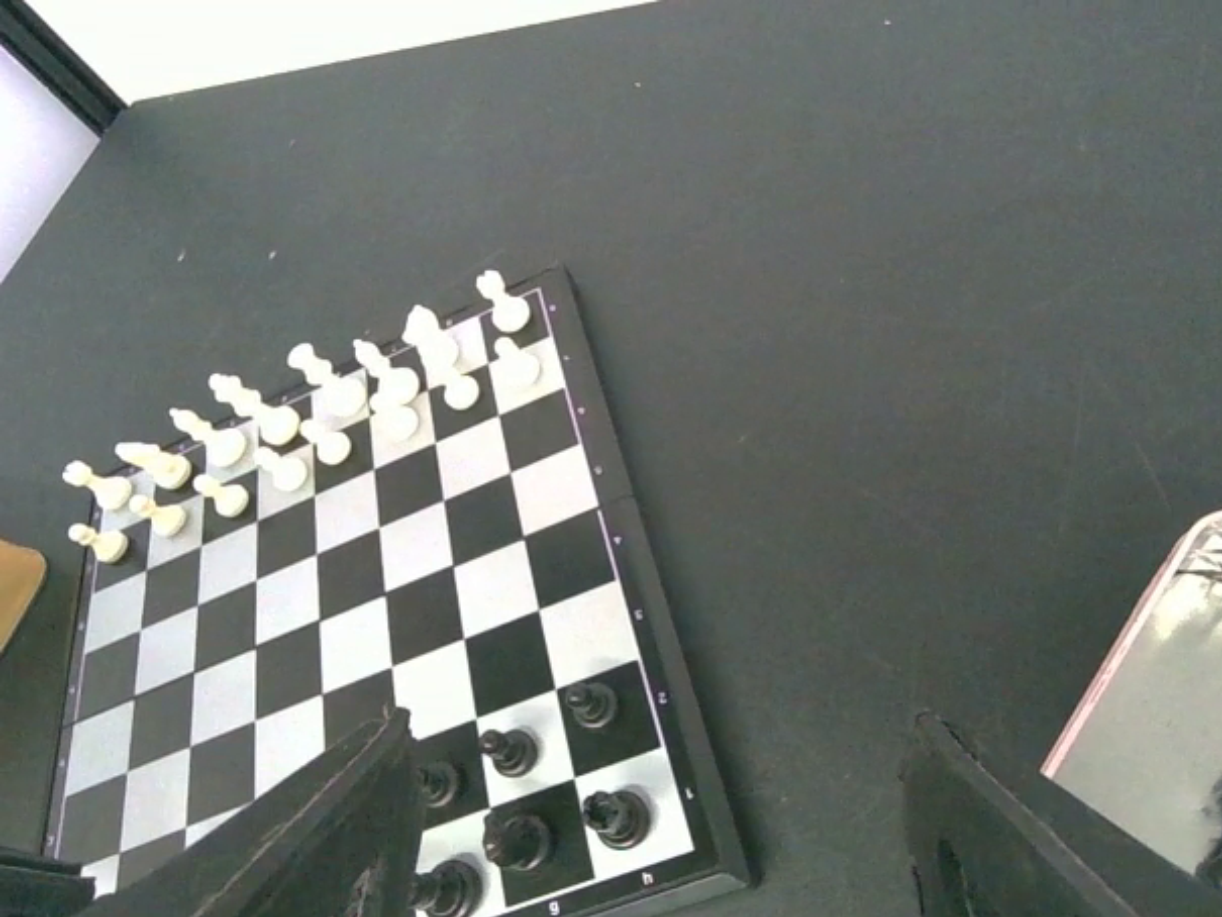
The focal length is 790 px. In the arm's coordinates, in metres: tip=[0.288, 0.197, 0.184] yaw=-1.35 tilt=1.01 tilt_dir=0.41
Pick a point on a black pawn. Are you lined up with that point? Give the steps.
Black pawn: at (617, 817)
Going straight down, the gripper lands at: (825, 872)
Error right in the image ≈ -0.055 m
Error up in the image ≈ 0.013 m
Image right, in the arm's axes = (cos(yaw), sin(yaw)) = (cos(-1.35), sin(-1.35)) = (0.219, -0.976)
Image up, in the arm's axes = (-sin(yaw), cos(yaw)) = (0.976, 0.219)
Move = error right × image right + error up × image up = -0.055 × (0.219, -0.976) + 0.013 × (0.976, 0.219) = (0.001, 0.057) m
Target = tip + move = (0.288, 0.197) + (0.001, 0.057) = (0.289, 0.254) m
Distance to move = √(0.001² + 0.057²) = 0.057 m
Lined up (within 0.02 m)? 0.057 ≥ 0.02, so no
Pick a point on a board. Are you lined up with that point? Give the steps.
Board: at (455, 574)
Going straight down, the gripper lands at: (825, 872)
Error right in the image ≈ -0.131 m
Error up in the image ≈ 0.108 m
Image right, in the arm's axes = (cos(yaw), sin(yaw)) = (cos(-1.35), sin(-1.35)) = (0.219, -0.976)
Image up, in the arm's axes = (-sin(yaw), cos(yaw)) = (0.976, 0.219)
Move = error right × image right + error up × image up = -0.131 × (0.219, -0.976) + 0.108 × (0.976, 0.219) = (0.077, 0.152) m
Target = tip + move = (0.288, 0.197) + (0.077, 0.152) = (0.365, 0.349) m
Distance to move = √(0.077² + 0.152²) = 0.170 m
Lined up (within 0.02 m)? 0.170 ≥ 0.02, so no
